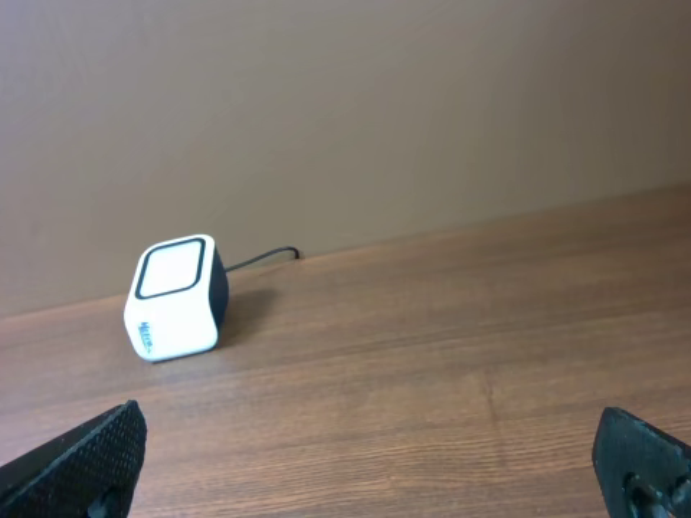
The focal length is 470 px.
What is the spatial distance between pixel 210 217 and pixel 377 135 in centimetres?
24.3

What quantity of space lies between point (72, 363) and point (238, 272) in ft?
0.711

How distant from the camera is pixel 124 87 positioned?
0.552 meters

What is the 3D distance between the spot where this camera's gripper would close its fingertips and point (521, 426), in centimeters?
25.3

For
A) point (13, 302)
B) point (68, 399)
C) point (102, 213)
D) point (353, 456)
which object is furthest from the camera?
point (13, 302)

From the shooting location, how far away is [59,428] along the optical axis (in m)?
0.431

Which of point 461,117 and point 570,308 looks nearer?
point 570,308

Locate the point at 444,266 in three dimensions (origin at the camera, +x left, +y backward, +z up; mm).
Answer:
(-112, -526, -9)

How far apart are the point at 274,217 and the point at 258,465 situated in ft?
1.145

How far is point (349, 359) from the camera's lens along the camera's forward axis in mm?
419

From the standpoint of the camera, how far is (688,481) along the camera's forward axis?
6.5cm

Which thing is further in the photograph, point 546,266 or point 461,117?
point 461,117

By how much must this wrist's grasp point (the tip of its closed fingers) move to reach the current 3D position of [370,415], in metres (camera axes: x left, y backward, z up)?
(-0.014, -0.256, -0.083)

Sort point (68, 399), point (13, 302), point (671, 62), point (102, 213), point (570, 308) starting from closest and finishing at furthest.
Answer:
point (570, 308) < point (68, 399) < point (671, 62) < point (102, 213) < point (13, 302)

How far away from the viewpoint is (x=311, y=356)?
0.435 m

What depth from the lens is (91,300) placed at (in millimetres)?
686

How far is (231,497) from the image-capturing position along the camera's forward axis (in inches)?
12.41

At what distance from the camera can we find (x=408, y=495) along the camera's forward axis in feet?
0.928

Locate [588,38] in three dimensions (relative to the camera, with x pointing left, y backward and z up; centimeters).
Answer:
(-27.0, -50.2, 24.6)

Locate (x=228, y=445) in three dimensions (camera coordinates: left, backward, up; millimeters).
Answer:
(89, -359, -142)

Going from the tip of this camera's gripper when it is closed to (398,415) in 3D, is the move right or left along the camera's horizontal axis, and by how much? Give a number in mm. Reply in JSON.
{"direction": "right", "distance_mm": 34}

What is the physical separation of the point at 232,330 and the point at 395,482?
0.276 metres

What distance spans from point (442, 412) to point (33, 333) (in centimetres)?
56.5

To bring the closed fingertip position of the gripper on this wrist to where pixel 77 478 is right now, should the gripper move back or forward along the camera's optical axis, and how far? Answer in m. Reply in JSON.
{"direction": "back", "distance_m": 0.019}

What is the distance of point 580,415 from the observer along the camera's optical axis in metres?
0.302

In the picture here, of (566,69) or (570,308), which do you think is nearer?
(570,308)

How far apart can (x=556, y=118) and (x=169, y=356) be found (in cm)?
51.1
